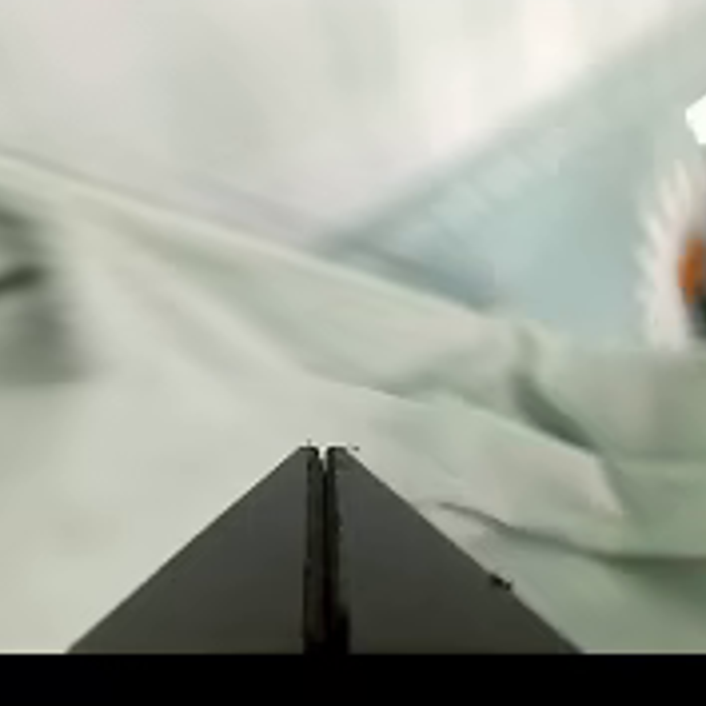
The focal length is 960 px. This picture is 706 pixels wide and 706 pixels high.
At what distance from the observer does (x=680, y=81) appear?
21.80 inches

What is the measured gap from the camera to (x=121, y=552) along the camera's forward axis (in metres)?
0.366

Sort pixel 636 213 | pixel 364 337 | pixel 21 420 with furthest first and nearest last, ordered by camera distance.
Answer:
1. pixel 636 213
2. pixel 364 337
3. pixel 21 420

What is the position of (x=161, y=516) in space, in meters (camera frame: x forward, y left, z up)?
(0.374, 0.075, -0.064)

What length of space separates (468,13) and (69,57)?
0.636 ft

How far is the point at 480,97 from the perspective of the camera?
443 mm

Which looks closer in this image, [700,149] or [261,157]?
[261,157]

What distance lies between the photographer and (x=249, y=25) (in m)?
0.349

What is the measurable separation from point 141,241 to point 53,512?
0.336ft

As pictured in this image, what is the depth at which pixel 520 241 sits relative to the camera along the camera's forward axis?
1.596 ft

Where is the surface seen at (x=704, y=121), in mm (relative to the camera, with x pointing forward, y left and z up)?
(579, -212, 140)

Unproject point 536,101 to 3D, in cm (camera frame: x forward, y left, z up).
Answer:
(47.1, -9.0, 12.4)

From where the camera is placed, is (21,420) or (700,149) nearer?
(21,420)

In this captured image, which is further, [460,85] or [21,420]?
[460,85]

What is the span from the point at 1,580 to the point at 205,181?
0.525ft

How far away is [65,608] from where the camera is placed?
355mm

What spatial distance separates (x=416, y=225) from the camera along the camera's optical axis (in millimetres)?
434

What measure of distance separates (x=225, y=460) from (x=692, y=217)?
35.3 cm

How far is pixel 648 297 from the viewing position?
57.5cm

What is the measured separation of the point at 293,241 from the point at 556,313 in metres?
0.188

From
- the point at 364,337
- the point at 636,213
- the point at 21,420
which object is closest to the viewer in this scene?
the point at 21,420

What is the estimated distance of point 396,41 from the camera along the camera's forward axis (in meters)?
0.400

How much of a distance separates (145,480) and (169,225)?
9.8 centimetres
